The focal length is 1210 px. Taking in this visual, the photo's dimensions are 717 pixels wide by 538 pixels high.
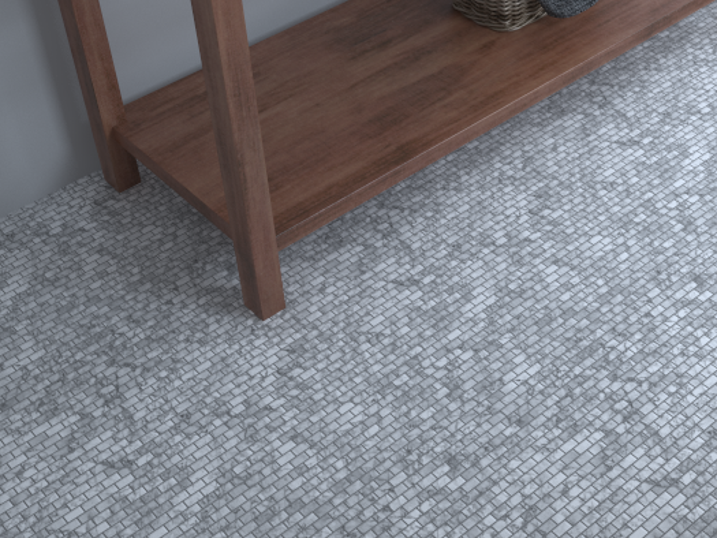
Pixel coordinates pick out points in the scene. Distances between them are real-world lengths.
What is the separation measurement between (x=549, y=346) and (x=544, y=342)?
0.01 m

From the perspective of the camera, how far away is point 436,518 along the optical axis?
1.91m

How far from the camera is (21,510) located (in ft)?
6.50

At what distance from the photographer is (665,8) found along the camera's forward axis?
2652mm

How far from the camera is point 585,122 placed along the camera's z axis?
2637 mm

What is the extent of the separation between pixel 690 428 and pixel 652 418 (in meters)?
0.06

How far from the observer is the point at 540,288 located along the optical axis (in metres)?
2.27

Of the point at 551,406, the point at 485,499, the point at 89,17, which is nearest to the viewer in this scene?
the point at 485,499

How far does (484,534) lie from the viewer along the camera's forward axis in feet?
6.18

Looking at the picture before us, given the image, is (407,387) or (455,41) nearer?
(407,387)

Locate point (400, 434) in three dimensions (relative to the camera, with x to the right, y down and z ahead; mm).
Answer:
(72, 279, 2041)

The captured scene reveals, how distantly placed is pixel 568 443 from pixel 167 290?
0.82 m

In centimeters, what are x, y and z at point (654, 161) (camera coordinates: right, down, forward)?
(63, -23, 252)

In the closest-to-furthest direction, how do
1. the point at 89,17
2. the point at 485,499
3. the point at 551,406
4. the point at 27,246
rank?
1. the point at 485,499
2. the point at 551,406
3. the point at 89,17
4. the point at 27,246

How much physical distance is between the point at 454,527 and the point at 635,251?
2.39 ft

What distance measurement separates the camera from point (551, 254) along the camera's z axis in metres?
2.34

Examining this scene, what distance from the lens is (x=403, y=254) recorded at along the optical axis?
7.75 ft

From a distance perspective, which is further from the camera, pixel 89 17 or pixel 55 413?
pixel 89 17

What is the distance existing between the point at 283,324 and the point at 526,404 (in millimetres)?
480

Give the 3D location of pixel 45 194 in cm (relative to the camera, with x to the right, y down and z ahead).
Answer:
(-65, -15, 256)

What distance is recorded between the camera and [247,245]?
6.99ft

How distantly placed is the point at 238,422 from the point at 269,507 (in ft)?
0.62
